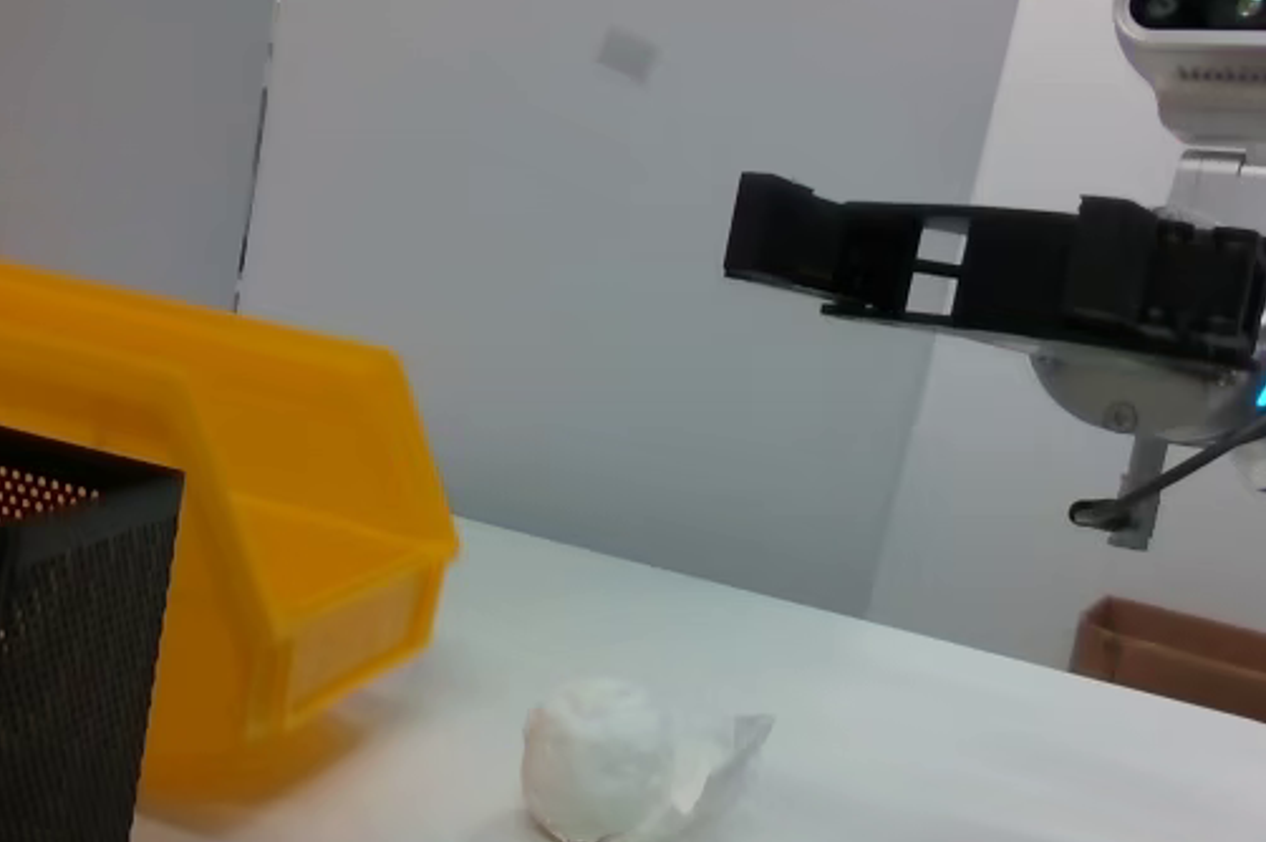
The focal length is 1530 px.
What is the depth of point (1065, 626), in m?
2.695
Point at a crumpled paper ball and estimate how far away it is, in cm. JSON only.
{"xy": [614, 770], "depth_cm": 41.9}
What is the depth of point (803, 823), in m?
0.489
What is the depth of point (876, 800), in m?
0.521
